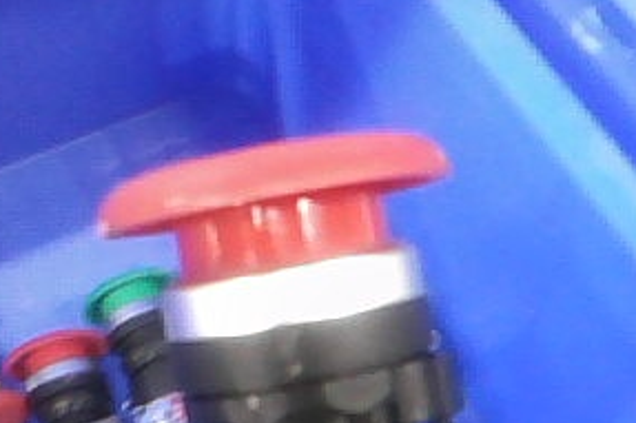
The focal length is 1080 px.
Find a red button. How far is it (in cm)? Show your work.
Location: (284, 202)
Edge pixels: (109, 236), (446, 174)
Apparent size = √((446 - 109)² + (236 - 174)²) = 343 px
Physical size ≈ 3.5 cm
Depth = focal length × physical size / apparent size = 1080 × 3.5 / 343 = 11.0 cm
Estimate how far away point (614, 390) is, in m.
0.322
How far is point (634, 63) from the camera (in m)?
0.329
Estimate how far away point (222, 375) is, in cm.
10.5
